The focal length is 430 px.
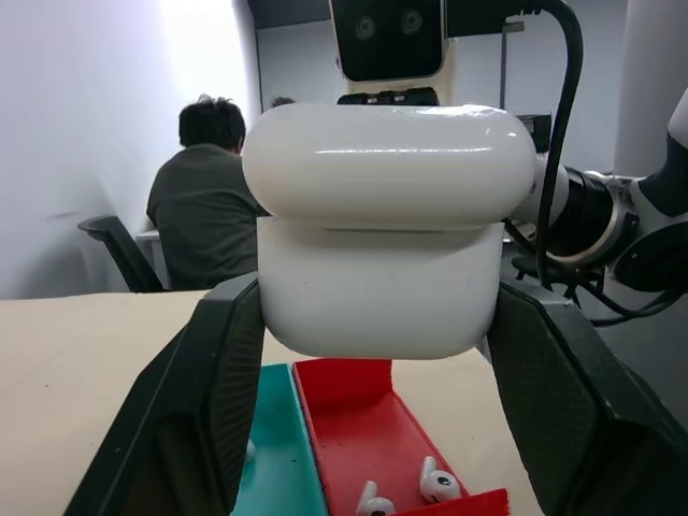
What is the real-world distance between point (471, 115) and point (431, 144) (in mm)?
10

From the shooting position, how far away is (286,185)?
0.076m

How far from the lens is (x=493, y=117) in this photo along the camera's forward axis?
7.6 centimetres

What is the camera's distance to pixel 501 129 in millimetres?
74

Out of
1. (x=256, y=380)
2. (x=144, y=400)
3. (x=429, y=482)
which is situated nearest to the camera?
(x=144, y=400)

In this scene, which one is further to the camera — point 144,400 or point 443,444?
point 443,444

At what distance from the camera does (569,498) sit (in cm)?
6.3

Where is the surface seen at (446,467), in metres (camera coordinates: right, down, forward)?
(0.066, 0.130, 0.262)

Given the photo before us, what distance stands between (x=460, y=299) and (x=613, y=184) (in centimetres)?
24.7

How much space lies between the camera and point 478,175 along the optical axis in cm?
7.2

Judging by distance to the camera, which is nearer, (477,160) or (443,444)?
(477,160)

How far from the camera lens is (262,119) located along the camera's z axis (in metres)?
0.080

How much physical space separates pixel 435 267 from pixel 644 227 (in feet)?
0.841

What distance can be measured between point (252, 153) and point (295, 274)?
2.5 cm

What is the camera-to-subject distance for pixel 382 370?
33.4cm

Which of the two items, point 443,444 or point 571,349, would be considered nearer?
point 571,349

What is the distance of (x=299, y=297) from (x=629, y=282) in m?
0.283

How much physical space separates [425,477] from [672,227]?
217 mm

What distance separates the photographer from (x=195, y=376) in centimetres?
6.3

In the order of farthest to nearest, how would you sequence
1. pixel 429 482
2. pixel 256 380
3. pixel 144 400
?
pixel 429 482 > pixel 256 380 > pixel 144 400

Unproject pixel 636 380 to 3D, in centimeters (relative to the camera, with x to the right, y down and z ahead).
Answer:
(4.3, 1.8, 6.0)

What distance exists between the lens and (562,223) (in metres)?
0.265

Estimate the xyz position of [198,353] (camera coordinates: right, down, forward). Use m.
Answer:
(-0.023, 0.015, 0.066)
